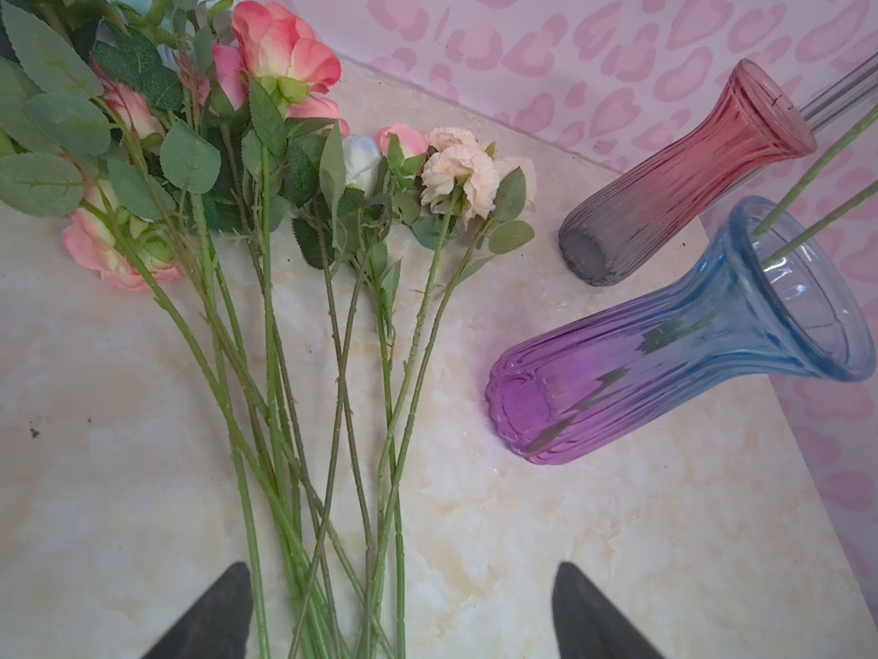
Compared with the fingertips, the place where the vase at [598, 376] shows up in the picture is higher.
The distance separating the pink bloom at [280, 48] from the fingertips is 35.9 cm.
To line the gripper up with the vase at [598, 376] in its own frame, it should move 14.1 cm to the right and 4.7 cm down.
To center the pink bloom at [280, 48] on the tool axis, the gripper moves 8.6 cm to the left and 14.9 cm up.
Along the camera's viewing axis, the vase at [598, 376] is 27.5 cm out.
